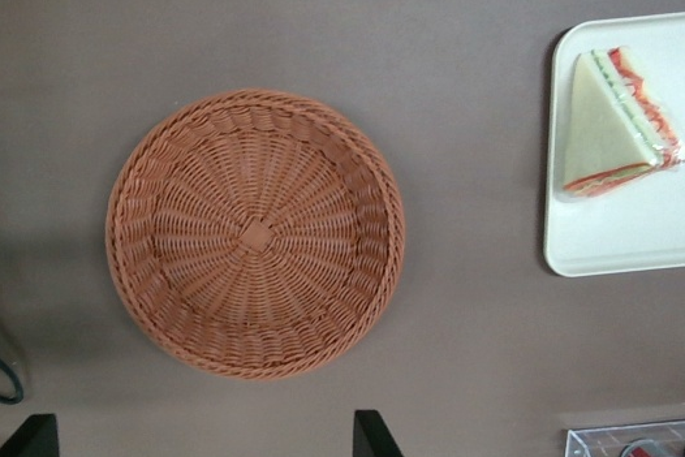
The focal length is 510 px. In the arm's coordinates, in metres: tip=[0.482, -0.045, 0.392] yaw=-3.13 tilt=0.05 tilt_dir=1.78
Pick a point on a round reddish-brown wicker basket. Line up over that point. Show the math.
Round reddish-brown wicker basket: at (254, 232)
Where the gripper would land: (254, 221)
Error right in the picture ≈ 0.000 m
Error up in the picture ≈ -0.012 m
Picture right, in the arm's axes = (cos(yaw), sin(yaw)) = (cos(-3.13), sin(-3.13)) = (-1.000, -0.012)
Picture up, in the arm's axes = (-sin(yaw), cos(yaw)) = (0.012, -1.000)
Move = error right * picture right + error up * picture up = 0.000 * (-1.000, -0.012) + (-0.012) * (0.012, -1.000) = (0.000, 0.012) m
Target = tip + move = (0.482, -0.045) + (0.000, 0.012) = (0.482, -0.033) m
Length of the move = sqrt(0.000^2 + 0.012^2) = 0.012 m
Already lined up (within 0.02 m)? 0.012 < 0.02, so yes
